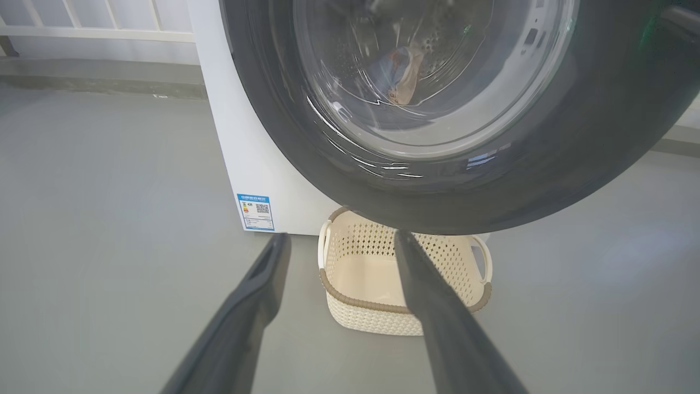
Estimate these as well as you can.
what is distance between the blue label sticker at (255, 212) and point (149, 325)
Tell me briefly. About 10.6 in.
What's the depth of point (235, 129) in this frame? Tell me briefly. It's about 17.6 in away.
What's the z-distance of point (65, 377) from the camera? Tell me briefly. Close to 14.9 in.
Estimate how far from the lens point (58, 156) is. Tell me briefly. 30.3 in.
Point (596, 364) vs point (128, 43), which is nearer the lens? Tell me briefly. point (596, 364)
